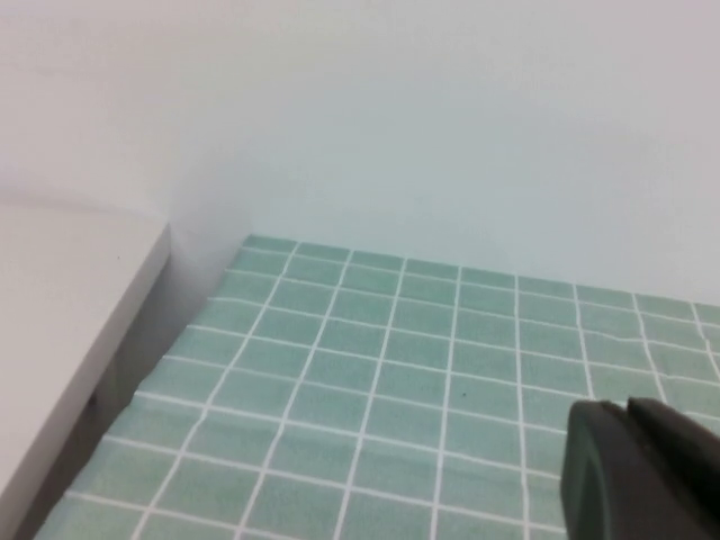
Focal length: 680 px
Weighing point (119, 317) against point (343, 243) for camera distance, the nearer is point (119, 317).
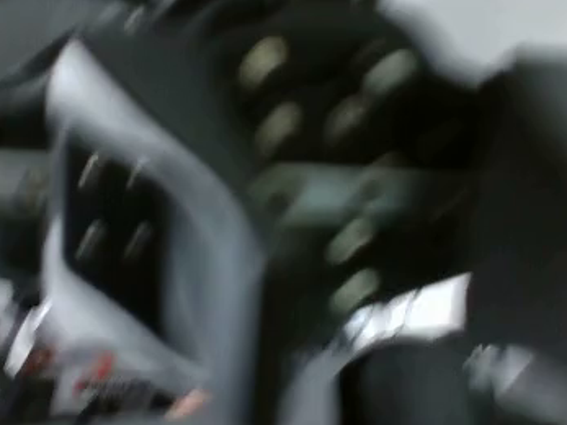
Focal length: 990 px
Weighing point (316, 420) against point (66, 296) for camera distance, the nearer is point (66, 296).
